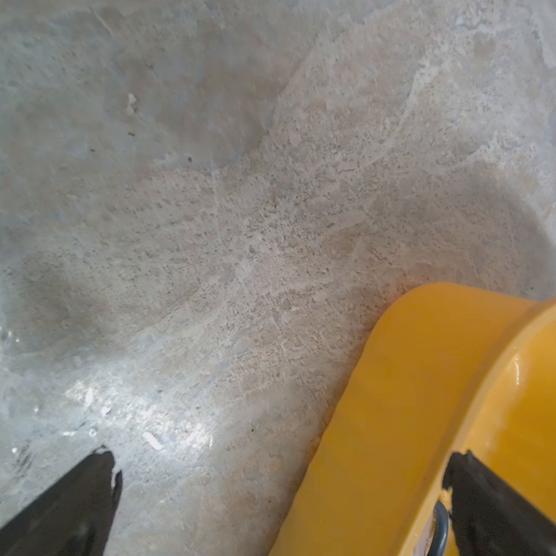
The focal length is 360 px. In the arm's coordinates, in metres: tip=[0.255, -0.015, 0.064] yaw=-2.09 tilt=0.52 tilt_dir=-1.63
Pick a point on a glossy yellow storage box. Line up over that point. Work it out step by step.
Glossy yellow storage box: at (518, 380)
Spot straight below the gripper: (223, 369)
Error right in the picture ≈ 0.184 m
Error up in the picture ≈ -0.049 m
Picture right, in the arm's axes = (cos(yaw), sin(yaw)) = (cos(-2.09), sin(-2.09)) = (-0.496, -0.868)
Picture up, in the arm's axes = (-sin(yaw), cos(yaw)) = (0.868, -0.496)
Move = error right × picture right + error up × picture up = 0.184 × (-0.496, -0.868) + (-0.049) × (0.868, -0.496) = (-0.134, -0.135) m
Target = tip + move = (0.255, -0.015) + (-0.134, -0.135) = (0.121, -0.150) m
Length of the move = √((-0.134)² + (-0.135)²) = 0.190 m
Lined up already (within 0.02 m)? 0.190 ≥ 0.02, so no
